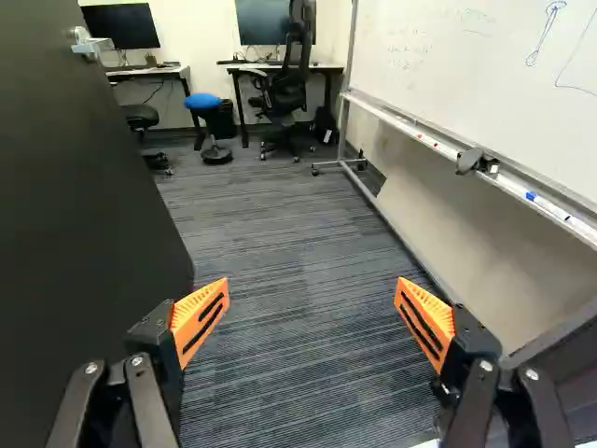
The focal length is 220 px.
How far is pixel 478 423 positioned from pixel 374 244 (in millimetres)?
1399

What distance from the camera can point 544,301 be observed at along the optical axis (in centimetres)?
72.1

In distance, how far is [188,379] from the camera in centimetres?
85.2

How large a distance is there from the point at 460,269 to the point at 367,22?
1.572m

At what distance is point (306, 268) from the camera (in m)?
1.279

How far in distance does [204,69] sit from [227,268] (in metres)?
2.573

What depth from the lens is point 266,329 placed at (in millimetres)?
1004

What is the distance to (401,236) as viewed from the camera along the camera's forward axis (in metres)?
1.359

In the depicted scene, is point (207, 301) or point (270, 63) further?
point (270, 63)

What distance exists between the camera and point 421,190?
126.7 cm

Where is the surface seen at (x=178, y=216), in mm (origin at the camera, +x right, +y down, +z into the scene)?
(-945, -129, 1633)

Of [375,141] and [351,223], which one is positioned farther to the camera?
[375,141]

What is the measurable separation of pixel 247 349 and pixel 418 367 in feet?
2.325

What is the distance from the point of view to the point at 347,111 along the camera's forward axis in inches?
72.45

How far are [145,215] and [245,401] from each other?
0.755 m

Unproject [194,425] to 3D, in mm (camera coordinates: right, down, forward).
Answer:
(-386, 661, 747)

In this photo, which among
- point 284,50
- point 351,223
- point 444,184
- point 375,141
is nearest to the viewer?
point 444,184

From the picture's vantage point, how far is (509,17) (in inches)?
24.13

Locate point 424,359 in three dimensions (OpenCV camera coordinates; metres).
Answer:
(0.492, 0.525, 0.910)

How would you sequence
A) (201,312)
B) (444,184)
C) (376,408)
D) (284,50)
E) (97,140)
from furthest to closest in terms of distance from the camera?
(284,50) > (444,184) > (376,408) > (97,140) > (201,312)

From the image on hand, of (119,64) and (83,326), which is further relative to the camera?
(119,64)

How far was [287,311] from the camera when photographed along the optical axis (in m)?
1.075

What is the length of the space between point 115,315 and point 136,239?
0.251 metres
